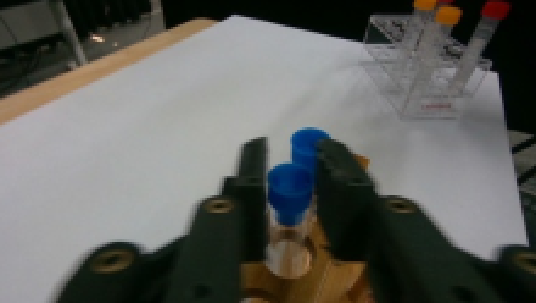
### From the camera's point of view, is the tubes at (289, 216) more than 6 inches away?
Nope.

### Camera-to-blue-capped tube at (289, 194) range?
Looking through the camera, the blue-capped tube at (289, 194) is about 3.3 inches away.

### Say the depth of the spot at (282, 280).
As far as I can tell, the spot at (282, 280) is 4.1 inches from the camera.

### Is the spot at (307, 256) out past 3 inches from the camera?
Yep.

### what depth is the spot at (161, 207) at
Relative to the camera, the spot at (161, 207) sits at a depth of 9.2 inches.

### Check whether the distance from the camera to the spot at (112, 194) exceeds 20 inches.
Nope.

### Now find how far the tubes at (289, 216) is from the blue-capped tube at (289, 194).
The 3D distance between the blue-capped tube at (289, 194) and the tubes at (289, 216) comes to 0.3 inches.

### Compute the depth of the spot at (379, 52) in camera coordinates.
Seen from the camera, the spot at (379, 52) lies at a depth of 16.6 inches.

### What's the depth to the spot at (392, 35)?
Along the camera's viewing axis, the spot at (392, 35) is 14.8 inches out.

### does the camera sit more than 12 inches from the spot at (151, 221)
Nope.

